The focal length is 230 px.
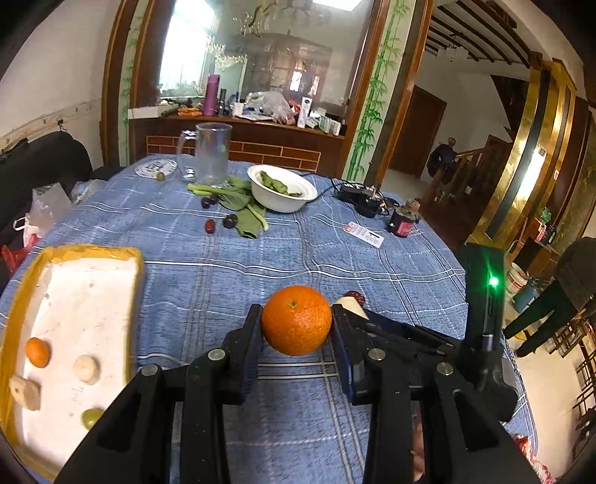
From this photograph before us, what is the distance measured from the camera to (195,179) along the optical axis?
47.4cm

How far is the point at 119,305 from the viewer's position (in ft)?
0.702

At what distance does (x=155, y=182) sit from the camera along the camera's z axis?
1.523ft

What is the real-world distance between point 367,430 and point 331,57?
4.907ft

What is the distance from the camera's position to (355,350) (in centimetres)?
8.2

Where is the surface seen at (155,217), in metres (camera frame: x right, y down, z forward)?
(-0.258, -0.060, 0.360)

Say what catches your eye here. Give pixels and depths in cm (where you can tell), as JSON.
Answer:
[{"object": "card", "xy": [364, 235], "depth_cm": 47.2}, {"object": "green grape", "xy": [90, 418]}, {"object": "glass mug", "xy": [211, 153]}]

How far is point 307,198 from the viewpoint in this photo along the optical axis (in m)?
0.428

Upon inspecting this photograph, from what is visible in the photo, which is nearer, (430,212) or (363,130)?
(363,130)

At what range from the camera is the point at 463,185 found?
2.681 meters

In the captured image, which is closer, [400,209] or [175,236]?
[175,236]

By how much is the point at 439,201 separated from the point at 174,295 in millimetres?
3677

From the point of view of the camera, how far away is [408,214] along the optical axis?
0.494 metres

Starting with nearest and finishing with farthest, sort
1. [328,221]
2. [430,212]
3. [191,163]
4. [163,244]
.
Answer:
[163,244] → [328,221] → [191,163] → [430,212]

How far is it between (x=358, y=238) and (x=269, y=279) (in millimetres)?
230

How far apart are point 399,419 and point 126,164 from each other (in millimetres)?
1752

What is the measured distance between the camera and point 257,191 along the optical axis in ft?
1.409

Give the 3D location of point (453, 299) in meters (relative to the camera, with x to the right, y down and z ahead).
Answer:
(0.301, 0.092, 0.356)
